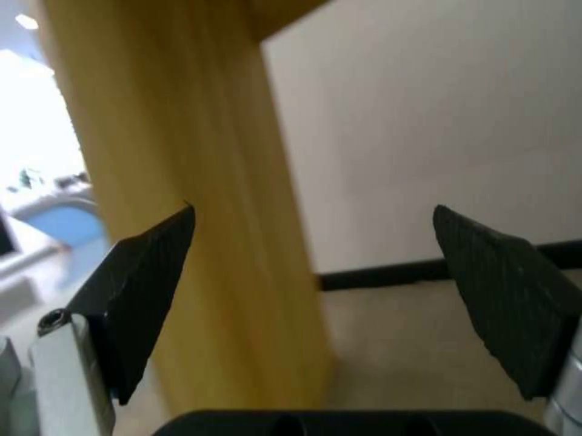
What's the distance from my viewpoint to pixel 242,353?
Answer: 0.502 m
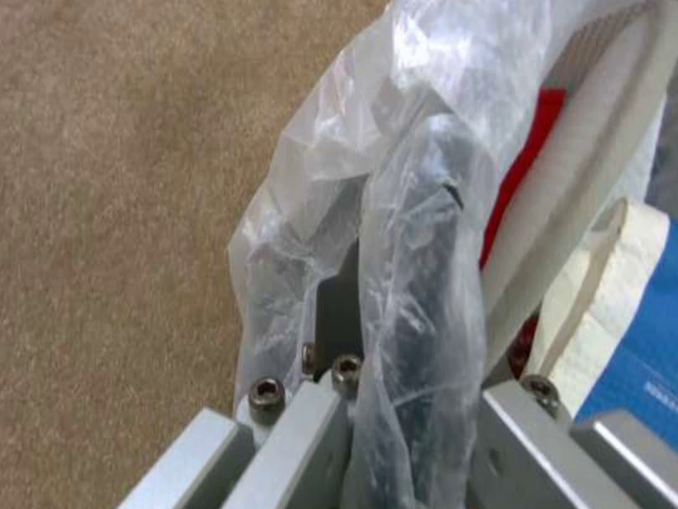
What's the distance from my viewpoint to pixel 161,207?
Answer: 0.371 m
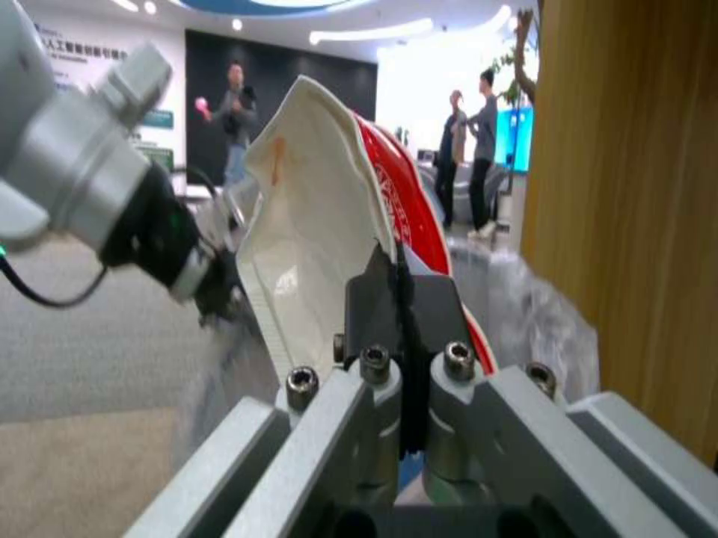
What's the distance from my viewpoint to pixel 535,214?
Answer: 0.445 m
